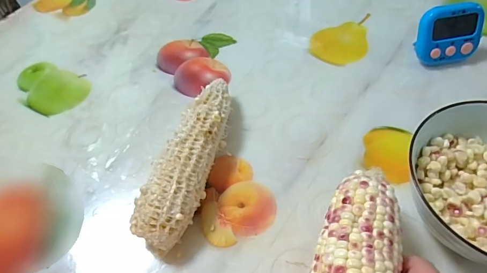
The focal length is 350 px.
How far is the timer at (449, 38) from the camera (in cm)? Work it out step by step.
Edges: (416, 35), (482, 35)
Physical size ≈ 6.9 cm
Apparent size = 482 - 416 = 66 px
Depth = focal length * physical size / apparent size = 350 * 6.9 / 66 = 36.6 cm
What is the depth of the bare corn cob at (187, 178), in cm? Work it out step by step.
Edges: (227, 84), (146, 245)
Physical size ≈ 15.8 cm
Apparent size = sqrt((227 - 146)^2 + (245 - 84)^2) = 180 px
Depth = focal length * physical size / apparent size = 350 * 15.8 / 180 = 30.7 cm
